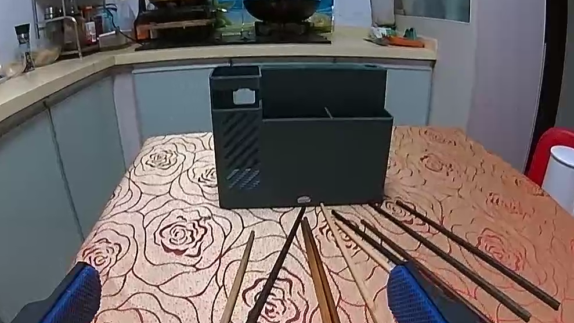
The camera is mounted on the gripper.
For a vector drawn from the light bamboo chopstick located at (x=304, y=226) to the brown wooden chopstick located at (x=495, y=263) in image coordinates, does its horizontal component point right or left?
(A) left
(B) right
B
To tow the light bamboo chopstick located at (x=304, y=226) over to the brown wooden chopstick located at (x=495, y=263), which way should the robot drag it, right or left?
(A) left
(B) right
B
